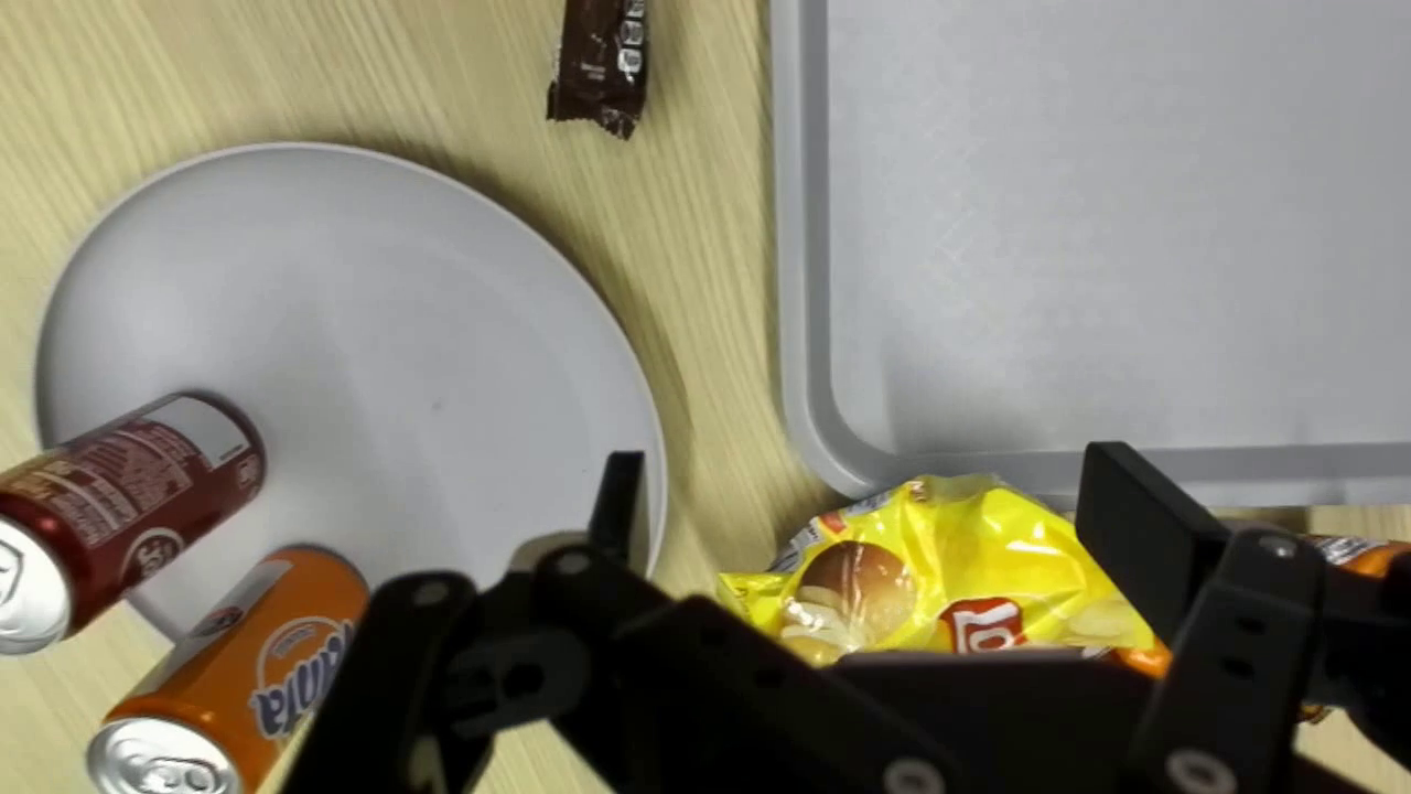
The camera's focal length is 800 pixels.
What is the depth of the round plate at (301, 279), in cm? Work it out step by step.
True span ≈ 24.9 cm
Edge pixels: (37, 416), (622, 333)
Apparent span = √((622 - 37)² + (416 - 333)²) = 591 px
Depth = focal length × true span / apparent span = 800 × 24.9 / 591 = 33.7 cm
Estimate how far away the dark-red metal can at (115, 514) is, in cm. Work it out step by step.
True span ≈ 5.6 cm
Edge pixels: (78, 437), (146, 578)
Apparent span = √((146 - 78)² + (578 - 437)²) = 157 px
Depth = focal length × true span / apparent span = 800 × 5.6 / 157 = 28.5 cm
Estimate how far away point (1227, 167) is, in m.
0.294
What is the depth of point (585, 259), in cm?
32.0
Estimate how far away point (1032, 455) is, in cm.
33.4
